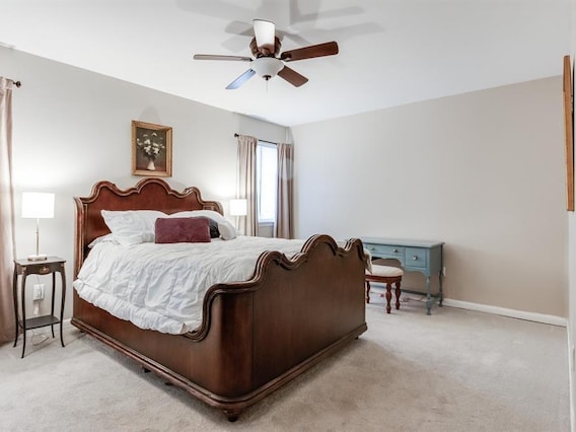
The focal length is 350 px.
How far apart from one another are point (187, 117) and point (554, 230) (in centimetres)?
438

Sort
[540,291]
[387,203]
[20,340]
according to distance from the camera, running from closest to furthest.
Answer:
[20,340] < [540,291] < [387,203]

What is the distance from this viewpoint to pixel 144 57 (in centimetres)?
321

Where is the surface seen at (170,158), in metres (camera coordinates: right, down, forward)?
(-1.45, -0.70, 4.29)

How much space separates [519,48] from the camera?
3.10 m

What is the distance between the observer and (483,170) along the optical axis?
13.7 feet

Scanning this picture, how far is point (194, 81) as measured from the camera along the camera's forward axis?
386 cm

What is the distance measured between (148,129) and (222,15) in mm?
1959

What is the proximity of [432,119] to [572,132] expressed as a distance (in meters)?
3.03

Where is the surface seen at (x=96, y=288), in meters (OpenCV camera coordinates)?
(-1.63, 0.62, 2.95)

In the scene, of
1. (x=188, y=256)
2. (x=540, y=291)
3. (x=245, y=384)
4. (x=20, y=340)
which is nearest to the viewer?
(x=245, y=384)

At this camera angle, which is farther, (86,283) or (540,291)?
(540,291)

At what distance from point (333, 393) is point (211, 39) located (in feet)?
9.35

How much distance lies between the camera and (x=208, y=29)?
108 inches

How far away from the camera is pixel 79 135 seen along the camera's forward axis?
11.5ft

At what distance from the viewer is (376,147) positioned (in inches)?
197

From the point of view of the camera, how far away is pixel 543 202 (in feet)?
12.6

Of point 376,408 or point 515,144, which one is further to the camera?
point 515,144

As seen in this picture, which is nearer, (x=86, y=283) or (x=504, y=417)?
(x=504, y=417)

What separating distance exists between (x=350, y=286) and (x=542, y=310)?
7.59 feet

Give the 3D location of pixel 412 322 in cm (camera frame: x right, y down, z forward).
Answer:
(130, 113, 376)

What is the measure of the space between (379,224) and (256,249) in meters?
2.69

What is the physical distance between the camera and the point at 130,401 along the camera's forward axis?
2167 mm
